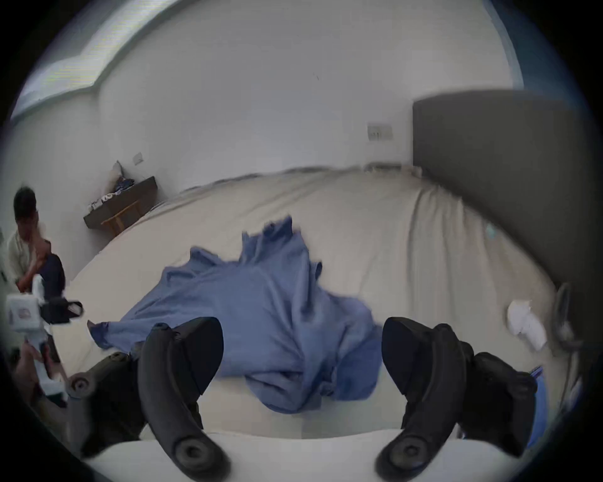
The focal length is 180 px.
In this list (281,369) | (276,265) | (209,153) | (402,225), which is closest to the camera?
(281,369)

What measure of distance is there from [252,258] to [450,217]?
639 mm

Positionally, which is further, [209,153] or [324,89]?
[209,153]

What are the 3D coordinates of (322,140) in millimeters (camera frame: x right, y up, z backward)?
(140, 685, -1083)

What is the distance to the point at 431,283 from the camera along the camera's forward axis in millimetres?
288

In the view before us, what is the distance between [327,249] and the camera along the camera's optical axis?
16.71 inches

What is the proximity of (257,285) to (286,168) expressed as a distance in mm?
1083

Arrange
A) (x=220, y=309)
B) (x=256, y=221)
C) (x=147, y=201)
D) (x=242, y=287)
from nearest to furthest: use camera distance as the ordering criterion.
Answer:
(x=220, y=309) < (x=242, y=287) < (x=256, y=221) < (x=147, y=201)

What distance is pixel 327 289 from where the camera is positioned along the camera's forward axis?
32.2 cm

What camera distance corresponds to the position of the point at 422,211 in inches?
20.30

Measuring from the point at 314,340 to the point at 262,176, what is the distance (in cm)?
117.1

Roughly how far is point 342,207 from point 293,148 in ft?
2.54

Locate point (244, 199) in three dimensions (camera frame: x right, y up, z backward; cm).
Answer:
(-26.8, 19.8, -80.6)

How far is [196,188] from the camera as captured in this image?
128.7cm

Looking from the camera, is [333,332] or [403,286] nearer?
[333,332]

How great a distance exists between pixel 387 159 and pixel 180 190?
1.76 metres

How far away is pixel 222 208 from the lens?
763mm

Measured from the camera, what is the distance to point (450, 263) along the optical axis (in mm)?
318

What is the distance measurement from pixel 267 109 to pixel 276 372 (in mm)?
1340

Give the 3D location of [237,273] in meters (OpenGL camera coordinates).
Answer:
(-0.138, -0.069, -0.367)

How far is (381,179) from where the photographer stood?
0.86m

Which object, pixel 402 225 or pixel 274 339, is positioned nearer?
pixel 274 339

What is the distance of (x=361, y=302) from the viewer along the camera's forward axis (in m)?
0.27
